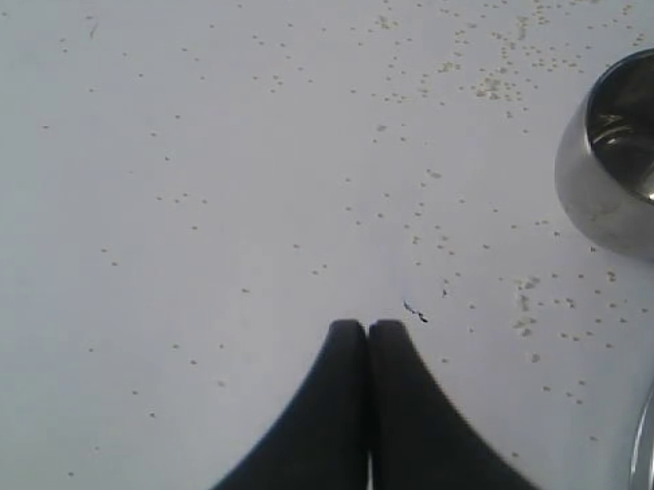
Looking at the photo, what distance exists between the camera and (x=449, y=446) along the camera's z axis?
78mm

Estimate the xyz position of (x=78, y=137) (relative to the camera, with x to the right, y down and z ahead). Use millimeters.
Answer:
(-137, -60, 371)

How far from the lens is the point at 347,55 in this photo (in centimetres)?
35.9

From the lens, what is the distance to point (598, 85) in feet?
0.82

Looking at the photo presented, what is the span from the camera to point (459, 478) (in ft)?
0.24

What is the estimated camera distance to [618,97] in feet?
0.88

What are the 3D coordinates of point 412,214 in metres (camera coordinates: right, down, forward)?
(0.043, -0.015, 0.326)

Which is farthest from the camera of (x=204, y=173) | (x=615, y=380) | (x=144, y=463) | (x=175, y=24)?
(x=175, y=24)

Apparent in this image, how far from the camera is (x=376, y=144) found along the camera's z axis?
34.0 centimetres

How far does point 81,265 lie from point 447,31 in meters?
0.23

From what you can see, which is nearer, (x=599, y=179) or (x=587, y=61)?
(x=599, y=179)

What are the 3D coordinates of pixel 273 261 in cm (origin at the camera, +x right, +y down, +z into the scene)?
(-2.7, 0.8, 33.0)

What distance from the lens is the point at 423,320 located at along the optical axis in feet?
1.02

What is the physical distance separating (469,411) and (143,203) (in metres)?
0.19

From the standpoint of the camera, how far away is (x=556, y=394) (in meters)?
0.29

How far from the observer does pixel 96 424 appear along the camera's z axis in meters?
0.32

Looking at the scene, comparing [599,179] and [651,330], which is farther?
[651,330]

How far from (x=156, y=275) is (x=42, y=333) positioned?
0.06 meters

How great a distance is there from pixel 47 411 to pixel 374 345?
268 mm

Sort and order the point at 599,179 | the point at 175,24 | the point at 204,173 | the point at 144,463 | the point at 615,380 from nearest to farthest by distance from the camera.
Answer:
the point at 599,179
the point at 615,380
the point at 144,463
the point at 204,173
the point at 175,24

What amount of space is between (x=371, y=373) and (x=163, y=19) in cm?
34.4

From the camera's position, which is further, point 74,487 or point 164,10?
point 164,10

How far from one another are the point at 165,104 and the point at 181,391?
156 millimetres
